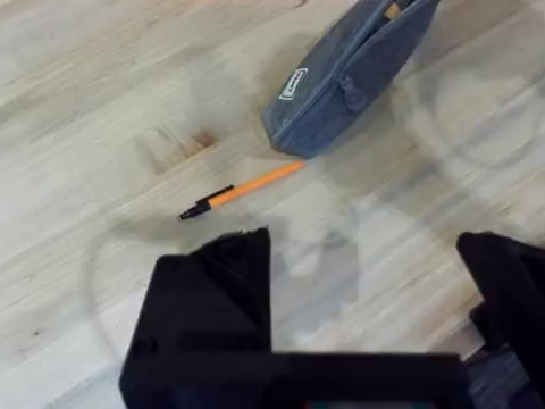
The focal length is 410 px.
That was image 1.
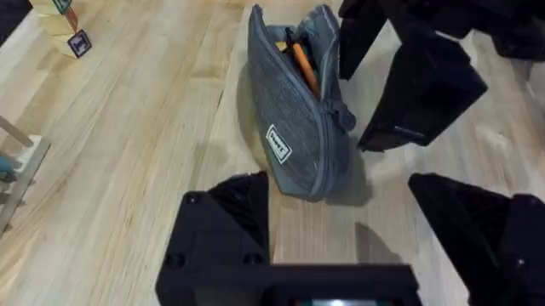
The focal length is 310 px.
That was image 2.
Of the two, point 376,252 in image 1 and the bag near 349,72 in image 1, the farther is point 376,252 in image 1.
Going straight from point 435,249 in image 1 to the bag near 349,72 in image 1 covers 23.2 centimetres.
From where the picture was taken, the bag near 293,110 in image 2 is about 28.9 centimetres away.
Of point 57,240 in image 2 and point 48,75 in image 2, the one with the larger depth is point 48,75 in image 2.
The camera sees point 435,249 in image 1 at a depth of 48.3 centimetres.
